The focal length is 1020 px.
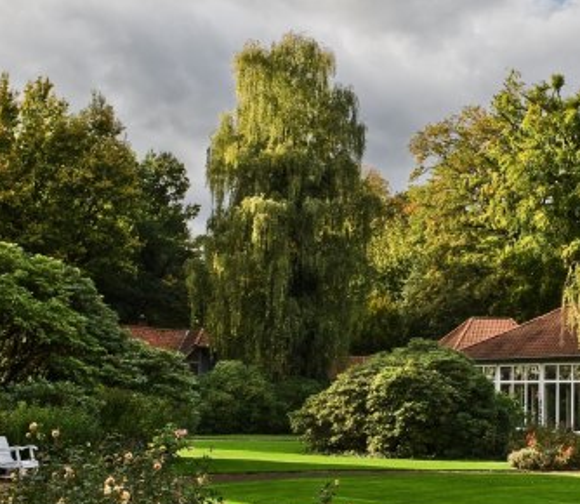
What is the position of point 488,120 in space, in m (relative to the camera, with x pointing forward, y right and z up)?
(46.35, 8.93, 5.91)

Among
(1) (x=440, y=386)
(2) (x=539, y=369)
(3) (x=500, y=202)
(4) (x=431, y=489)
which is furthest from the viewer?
(3) (x=500, y=202)

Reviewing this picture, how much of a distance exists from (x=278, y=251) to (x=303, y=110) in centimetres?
573

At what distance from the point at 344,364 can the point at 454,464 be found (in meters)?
15.2

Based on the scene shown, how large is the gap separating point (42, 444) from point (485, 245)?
3135 cm

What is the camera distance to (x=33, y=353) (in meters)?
21.7

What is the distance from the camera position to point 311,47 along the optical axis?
3755cm

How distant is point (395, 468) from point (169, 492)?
14.8 m

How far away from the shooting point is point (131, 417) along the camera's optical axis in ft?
63.4

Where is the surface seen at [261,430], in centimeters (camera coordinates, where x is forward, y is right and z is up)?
(3390, -96, -588)

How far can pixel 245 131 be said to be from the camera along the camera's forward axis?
37.1 m

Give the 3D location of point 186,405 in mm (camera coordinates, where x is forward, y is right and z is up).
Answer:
(22108, -2237, -3317)

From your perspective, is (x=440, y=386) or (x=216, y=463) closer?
(x=216, y=463)

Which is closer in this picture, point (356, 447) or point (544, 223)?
point (356, 447)

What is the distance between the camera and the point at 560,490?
15693mm

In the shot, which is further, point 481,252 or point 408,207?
point 408,207

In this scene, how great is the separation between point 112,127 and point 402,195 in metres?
18.9

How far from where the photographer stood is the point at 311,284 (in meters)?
36.4

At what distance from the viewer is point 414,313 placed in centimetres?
4689

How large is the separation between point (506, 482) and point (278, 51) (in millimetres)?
23431

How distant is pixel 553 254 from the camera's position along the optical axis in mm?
40339

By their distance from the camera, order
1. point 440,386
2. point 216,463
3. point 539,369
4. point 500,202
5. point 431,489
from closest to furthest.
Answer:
point 431,489, point 216,463, point 440,386, point 539,369, point 500,202

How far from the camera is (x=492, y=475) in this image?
61.8ft
